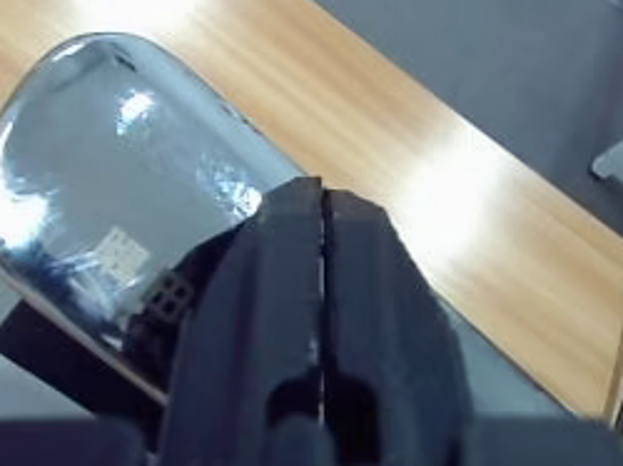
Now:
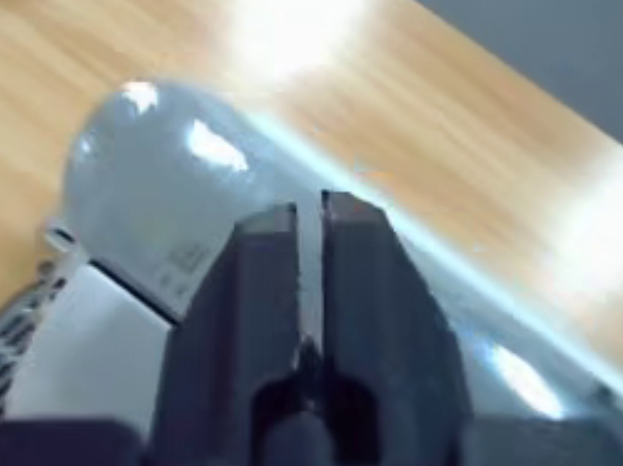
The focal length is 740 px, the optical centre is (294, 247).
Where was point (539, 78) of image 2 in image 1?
[390, 56]
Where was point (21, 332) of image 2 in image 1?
out of view
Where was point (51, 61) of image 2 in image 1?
out of view
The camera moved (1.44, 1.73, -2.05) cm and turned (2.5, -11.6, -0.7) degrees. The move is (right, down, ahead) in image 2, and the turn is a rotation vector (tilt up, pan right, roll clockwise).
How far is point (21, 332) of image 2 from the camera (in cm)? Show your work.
Match in image 1: out of view, so can't triangulate
Estimated depth ≈ 32.4 cm
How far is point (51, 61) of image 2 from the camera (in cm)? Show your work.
Match in image 1: out of view, so can't triangulate
Estimated depth ≈ 42.6 cm
